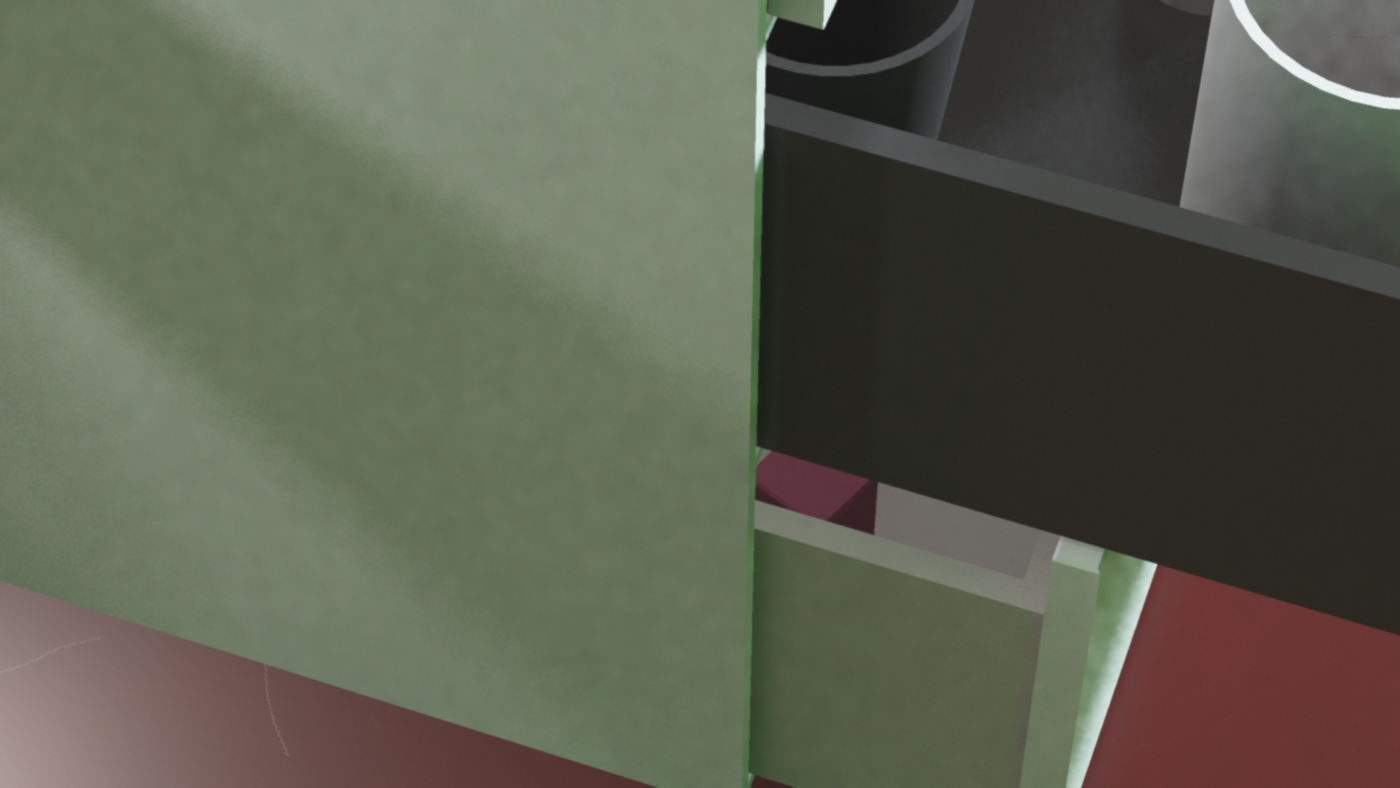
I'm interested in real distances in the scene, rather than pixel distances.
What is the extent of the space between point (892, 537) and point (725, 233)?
0.27m

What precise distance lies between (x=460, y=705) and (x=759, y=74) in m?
0.31

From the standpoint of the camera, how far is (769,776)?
40.88 inches

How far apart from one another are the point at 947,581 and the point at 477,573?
130mm

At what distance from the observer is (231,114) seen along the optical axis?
2.825 ft

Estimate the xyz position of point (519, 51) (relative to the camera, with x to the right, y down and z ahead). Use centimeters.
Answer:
(-3.8, -7.3, 80.6)

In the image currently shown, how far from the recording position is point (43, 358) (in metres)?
0.98

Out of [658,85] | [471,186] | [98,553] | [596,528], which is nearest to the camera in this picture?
[658,85]

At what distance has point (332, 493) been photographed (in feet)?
3.21

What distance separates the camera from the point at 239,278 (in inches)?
35.98

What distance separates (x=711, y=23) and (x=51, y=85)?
0.18 meters

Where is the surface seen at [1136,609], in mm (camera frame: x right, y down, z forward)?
(121, 60, 1049)

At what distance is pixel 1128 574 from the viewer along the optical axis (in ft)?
3.23

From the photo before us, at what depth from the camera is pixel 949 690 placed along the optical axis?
970 millimetres

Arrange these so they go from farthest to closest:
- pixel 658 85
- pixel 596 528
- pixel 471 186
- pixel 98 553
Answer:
pixel 98 553 > pixel 596 528 > pixel 471 186 > pixel 658 85

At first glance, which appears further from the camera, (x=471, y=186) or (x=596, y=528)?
(x=596, y=528)

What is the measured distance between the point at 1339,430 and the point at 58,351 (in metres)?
0.34

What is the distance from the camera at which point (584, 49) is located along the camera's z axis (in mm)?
798

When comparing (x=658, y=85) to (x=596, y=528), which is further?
(x=596, y=528)

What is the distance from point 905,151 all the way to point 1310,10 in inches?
6.00

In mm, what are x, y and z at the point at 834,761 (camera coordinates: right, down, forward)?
(36, 99, 1019)

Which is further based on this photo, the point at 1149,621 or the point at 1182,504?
the point at 1149,621

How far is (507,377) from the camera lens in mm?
907
